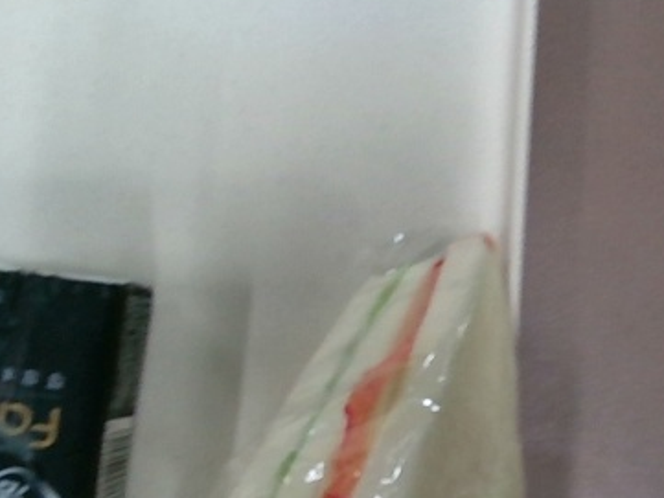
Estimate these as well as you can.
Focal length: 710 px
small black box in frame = Y
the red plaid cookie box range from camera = not visible
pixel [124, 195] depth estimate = 9.1 inches
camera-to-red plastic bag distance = not in frame
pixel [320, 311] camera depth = 8.6 inches
